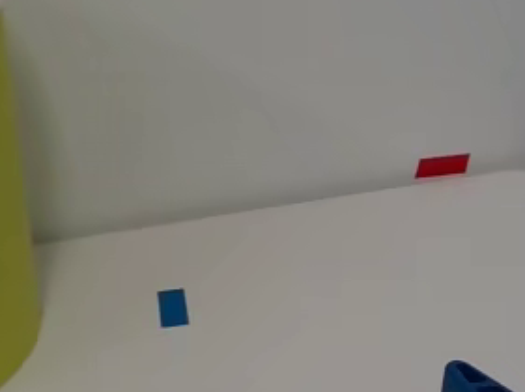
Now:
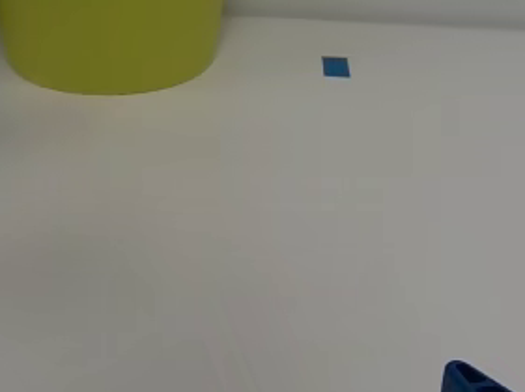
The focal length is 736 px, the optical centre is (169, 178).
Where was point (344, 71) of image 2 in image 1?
[181, 314]
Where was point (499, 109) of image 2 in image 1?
[346, 338]
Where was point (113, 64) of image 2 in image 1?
out of view
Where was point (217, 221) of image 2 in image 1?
out of view
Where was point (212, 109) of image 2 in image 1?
out of view
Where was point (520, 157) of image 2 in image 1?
out of view
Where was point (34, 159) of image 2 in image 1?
out of view
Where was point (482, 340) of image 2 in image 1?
out of view
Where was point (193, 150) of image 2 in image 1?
out of view
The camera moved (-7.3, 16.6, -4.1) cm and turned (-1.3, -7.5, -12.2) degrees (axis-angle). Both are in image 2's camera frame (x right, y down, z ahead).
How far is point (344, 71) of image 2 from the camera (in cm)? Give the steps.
In image 1: (181, 314)
Lens distortion: small
With the camera's turn undone = (181, 314) rotated by (1.3, 7.5, 12.2) degrees = (250, 308)
Disparity in y = 308 - 71 = 237 px
Pixels from centre = 308 - 178 = 130 px
Depth = (focal length * move down - pixels from centre * move ahead) / disparity = (736 * 16.6 - 130 * (-4.1)) / 237 = (12217.6 - (-533)) / 237 = 12750.6 / 237 = 53.8 cm
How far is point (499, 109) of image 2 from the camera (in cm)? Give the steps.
In image 1: (346, 338)
Lens distortion: small
With the camera's turn undone = (346, 338) rotated by (1.3, 7.5, 12.2) degrees = (412, 372)
Disparity in y = 372 - 109 = 263 px
Pixels from centre = 372 - 178 = 194 px
Depth = (focal length * move down - pixels from centre * move ahead) / disparity = (736 * 16.6 - 194 * (-4.1)) / 263 = (12217.6 - (-795.4)) / 263 = 13013 / 263 = 49.5 cm
